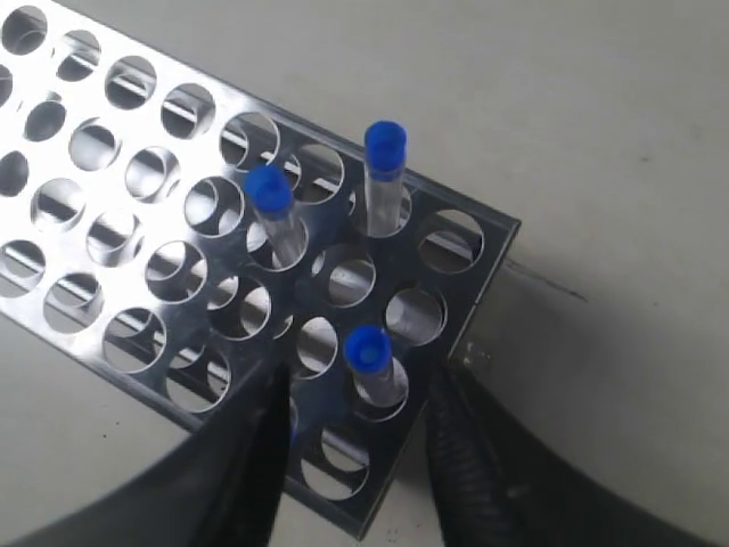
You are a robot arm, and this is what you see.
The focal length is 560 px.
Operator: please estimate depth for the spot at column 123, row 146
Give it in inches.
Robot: 7.9 in.
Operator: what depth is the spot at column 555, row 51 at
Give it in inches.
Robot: 11.0 in.
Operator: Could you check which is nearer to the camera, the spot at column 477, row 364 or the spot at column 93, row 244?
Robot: The spot at column 93, row 244.
